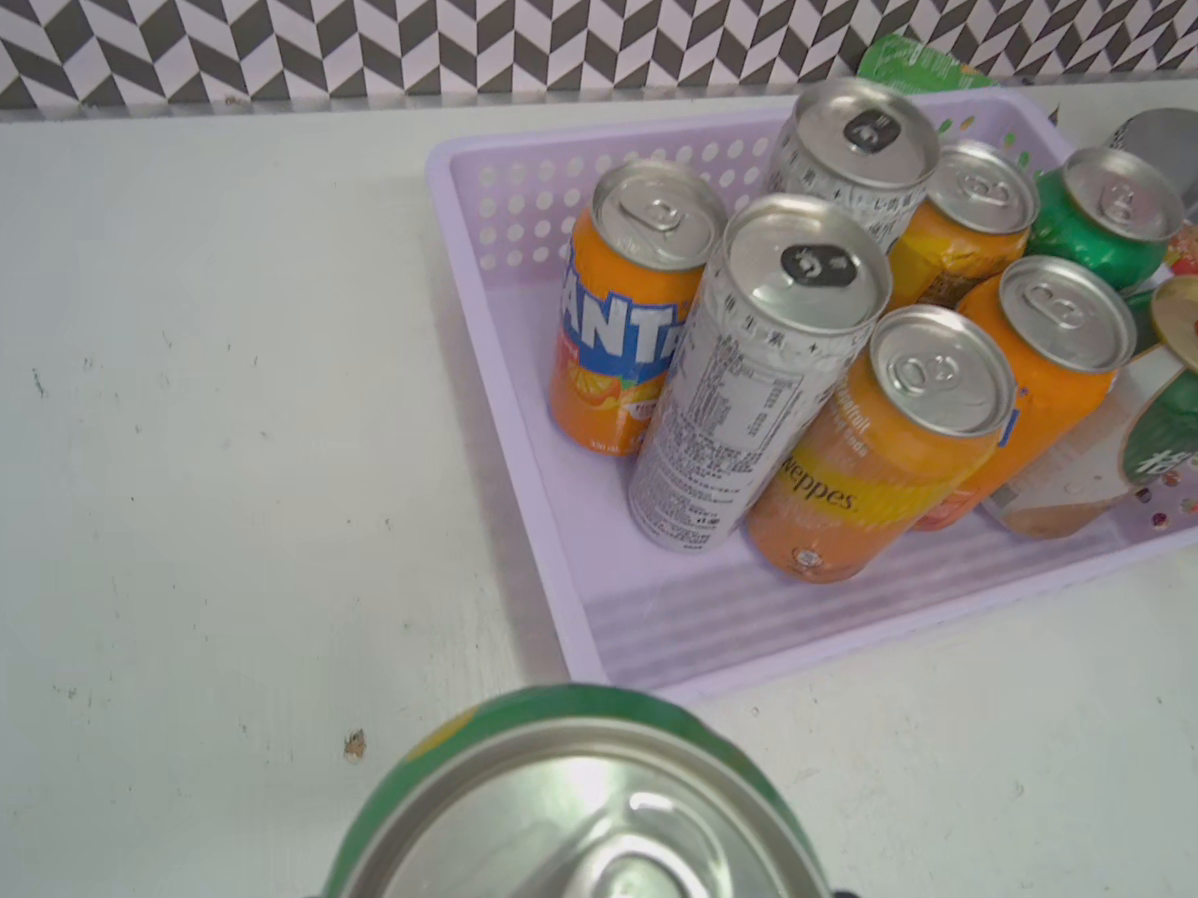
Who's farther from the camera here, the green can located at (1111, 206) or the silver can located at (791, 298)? green can
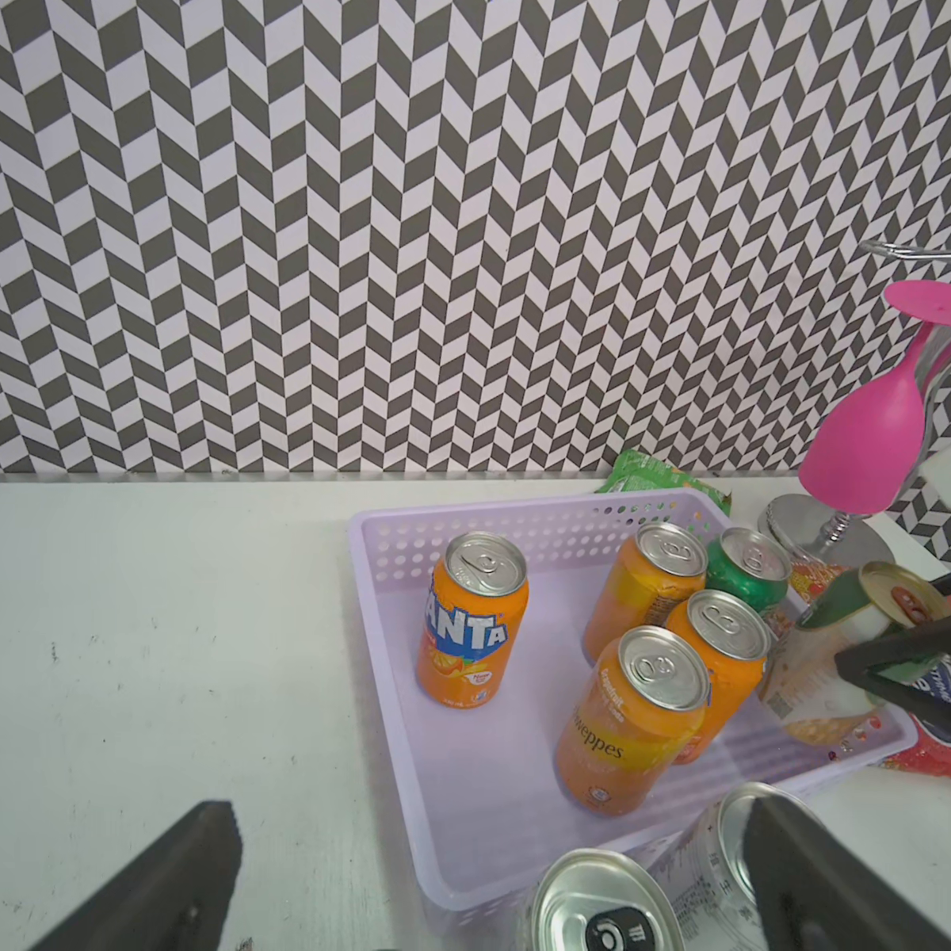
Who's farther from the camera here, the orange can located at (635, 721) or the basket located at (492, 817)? basket
